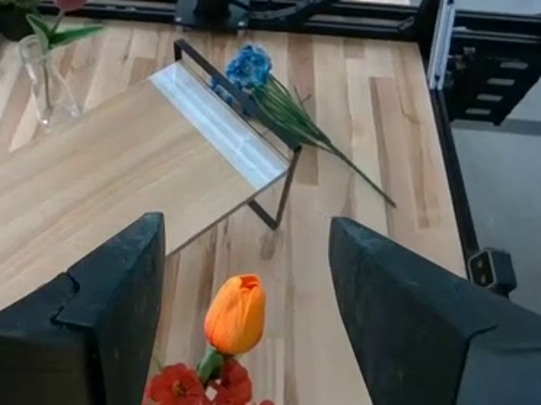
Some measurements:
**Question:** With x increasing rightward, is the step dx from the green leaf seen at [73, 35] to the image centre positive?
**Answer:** yes

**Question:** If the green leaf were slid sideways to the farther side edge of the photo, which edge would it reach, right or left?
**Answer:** right

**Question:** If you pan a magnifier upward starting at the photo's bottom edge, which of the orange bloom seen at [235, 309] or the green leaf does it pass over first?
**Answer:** the orange bloom

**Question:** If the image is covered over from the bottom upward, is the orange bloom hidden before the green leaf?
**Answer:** yes

